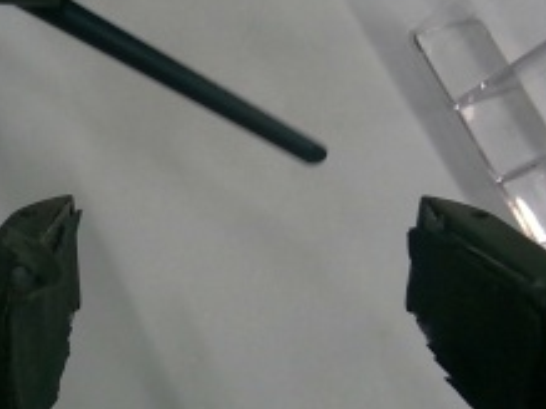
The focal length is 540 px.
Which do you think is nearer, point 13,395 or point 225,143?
point 13,395

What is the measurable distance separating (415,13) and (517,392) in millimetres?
248

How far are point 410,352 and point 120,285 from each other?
113mm

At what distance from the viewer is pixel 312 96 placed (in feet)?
0.774

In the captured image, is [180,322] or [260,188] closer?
[180,322]

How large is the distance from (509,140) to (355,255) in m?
0.113

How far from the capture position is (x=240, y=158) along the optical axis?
0.207 meters

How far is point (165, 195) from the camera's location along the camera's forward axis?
0.187m

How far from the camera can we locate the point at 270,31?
23.8 centimetres

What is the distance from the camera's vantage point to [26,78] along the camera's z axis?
17.6 cm

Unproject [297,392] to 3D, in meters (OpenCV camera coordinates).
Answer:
(0.008, 0.064, 0.186)

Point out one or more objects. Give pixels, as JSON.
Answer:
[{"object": "brush", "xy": [190, 86]}]

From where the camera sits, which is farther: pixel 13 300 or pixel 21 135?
pixel 21 135

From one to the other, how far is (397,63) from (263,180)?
0.342 feet

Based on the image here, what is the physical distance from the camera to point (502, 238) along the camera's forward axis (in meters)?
0.089

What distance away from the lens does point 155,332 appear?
0.169m

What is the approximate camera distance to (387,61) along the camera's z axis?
267 millimetres

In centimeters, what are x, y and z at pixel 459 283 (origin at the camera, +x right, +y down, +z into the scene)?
(2.8, 1.2, 8.9)
